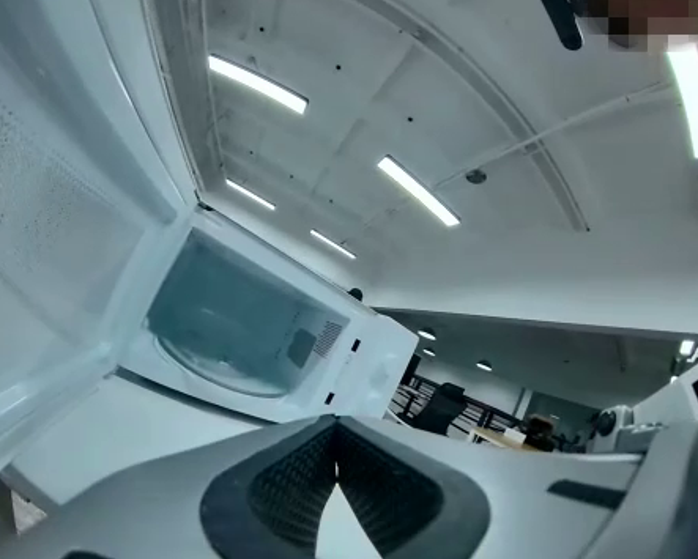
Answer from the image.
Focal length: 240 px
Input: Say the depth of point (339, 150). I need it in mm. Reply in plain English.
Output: The image puts point (339, 150) at a depth of 3619 mm.
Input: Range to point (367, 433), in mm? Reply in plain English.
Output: The range from the camera to point (367, 433) is 84 mm.
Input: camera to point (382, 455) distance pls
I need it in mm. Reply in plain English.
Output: The distance from the camera to point (382, 455) is 70 mm.
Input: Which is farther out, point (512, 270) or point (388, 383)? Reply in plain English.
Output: Looking at point (512, 270) and point (388, 383), the one further back is point (512, 270).
